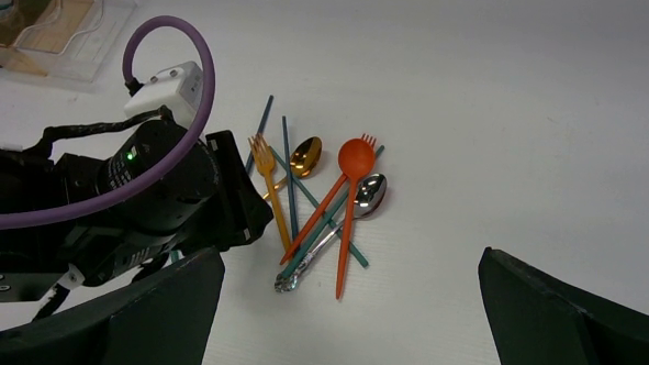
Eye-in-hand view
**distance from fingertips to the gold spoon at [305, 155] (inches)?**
13.8

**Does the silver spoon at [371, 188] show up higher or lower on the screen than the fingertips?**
higher

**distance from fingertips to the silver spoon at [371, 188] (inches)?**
12.3

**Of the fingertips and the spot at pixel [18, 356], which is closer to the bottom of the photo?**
the spot at pixel [18, 356]

